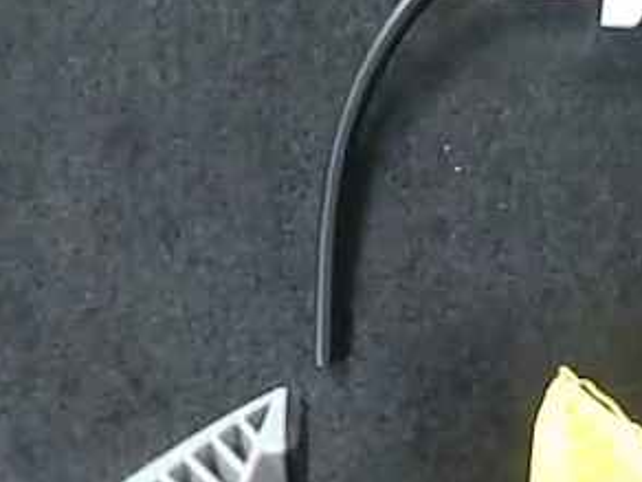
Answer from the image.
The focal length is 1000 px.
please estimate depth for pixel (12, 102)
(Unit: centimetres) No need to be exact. 18 centimetres
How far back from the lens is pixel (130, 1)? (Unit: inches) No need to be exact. 7 inches
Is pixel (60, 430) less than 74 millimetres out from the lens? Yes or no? No
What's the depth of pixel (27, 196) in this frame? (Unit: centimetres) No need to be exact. 17 centimetres
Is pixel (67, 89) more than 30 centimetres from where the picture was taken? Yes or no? No
